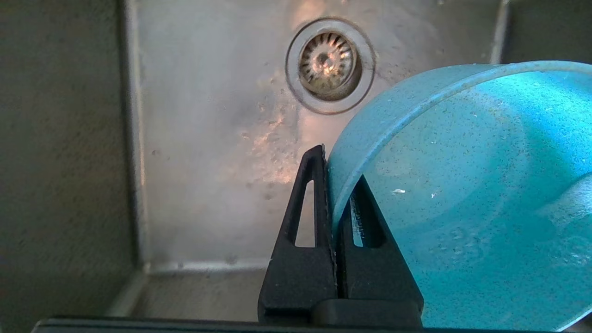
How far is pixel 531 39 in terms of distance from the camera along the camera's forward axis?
0.371 meters

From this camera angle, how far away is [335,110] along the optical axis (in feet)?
1.309

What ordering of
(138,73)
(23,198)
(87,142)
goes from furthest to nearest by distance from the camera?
1. (138,73)
2. (87,142)
3. (23,198)

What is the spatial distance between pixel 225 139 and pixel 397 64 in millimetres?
247

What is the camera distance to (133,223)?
37.2 centimetres

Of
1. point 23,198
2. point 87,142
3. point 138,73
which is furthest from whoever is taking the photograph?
point 138,73

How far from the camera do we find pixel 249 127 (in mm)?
382

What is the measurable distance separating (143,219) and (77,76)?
0.188 m

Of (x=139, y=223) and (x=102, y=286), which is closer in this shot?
(x=102, y=286)

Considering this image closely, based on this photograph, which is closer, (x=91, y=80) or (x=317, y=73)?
(x=91, y=80)

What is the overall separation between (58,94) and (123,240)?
0.183m

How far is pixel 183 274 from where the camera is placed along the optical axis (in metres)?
0.393

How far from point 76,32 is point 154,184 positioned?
18.0 centimetres

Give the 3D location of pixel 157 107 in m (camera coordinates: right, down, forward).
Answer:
(-0.162, -0.072, 0.356)

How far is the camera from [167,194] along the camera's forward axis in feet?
1.237

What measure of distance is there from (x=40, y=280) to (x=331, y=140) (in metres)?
0.319

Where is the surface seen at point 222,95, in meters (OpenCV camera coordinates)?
(-0.088, -0.090, 0.368)

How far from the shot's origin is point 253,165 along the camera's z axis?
0.392m

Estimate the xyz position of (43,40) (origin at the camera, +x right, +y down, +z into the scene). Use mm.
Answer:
(-174, -89, 209)

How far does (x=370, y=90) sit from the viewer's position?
402 mm

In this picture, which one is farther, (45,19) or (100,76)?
(100,76)

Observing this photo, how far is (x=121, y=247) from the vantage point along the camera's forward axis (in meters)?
0.340

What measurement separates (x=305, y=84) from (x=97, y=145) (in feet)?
0.786
